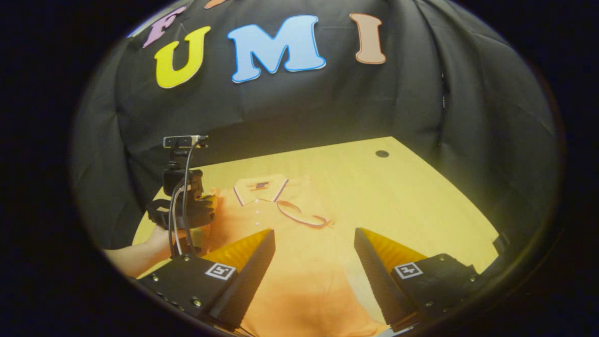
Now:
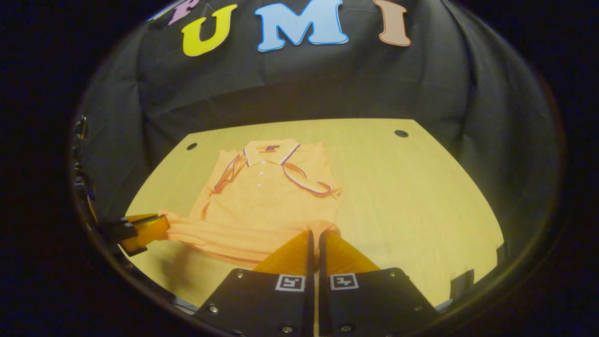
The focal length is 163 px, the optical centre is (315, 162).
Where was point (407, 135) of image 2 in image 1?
[387, 154]
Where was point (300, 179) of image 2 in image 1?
[295, 214]
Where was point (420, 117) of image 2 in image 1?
[398, 133]
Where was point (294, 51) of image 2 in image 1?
[270, 81]
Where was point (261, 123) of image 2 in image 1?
[245, 157]
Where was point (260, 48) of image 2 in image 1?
[235, 78]
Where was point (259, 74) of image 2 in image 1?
[238, 108]
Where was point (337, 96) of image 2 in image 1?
[316, 125]
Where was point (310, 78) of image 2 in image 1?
[288, 108]
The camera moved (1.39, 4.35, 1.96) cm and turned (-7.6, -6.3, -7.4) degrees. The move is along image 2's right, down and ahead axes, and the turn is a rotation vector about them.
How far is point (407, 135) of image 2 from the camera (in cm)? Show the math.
Match in image 1: (387, 154)
Lens distortion: too large to triangulate
Estimated depth ≈ 52.9 cm
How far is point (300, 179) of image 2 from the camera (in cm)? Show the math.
Match in image 1: (295, 214)
Lens distortion: too large to triangulate
Estimated depth ≈ 36.4 cm
